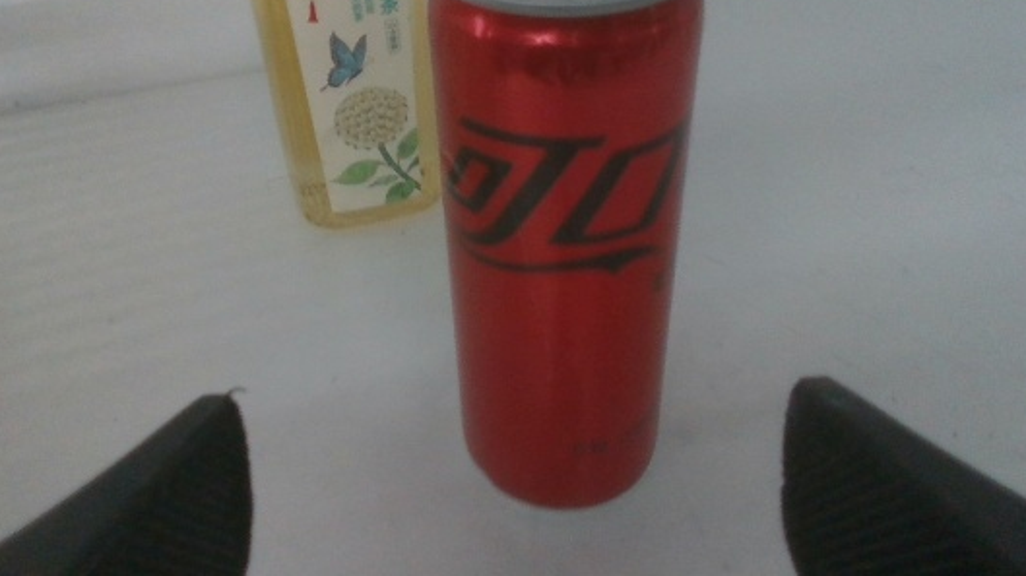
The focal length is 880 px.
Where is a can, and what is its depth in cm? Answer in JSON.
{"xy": [567, 196], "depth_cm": 17.7}
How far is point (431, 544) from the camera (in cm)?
23.7
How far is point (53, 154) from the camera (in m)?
0.41
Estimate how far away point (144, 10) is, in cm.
45.1
